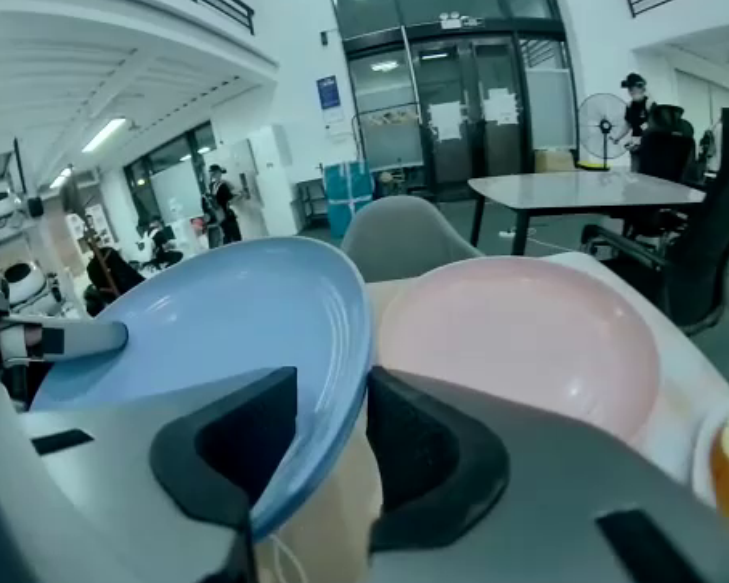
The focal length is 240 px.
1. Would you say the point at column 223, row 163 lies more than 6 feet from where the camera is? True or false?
true
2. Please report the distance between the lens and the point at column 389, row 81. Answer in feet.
around 9 feet
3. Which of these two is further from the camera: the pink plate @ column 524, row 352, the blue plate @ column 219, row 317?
the pink plate
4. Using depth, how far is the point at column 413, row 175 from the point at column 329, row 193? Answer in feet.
around 5 feet
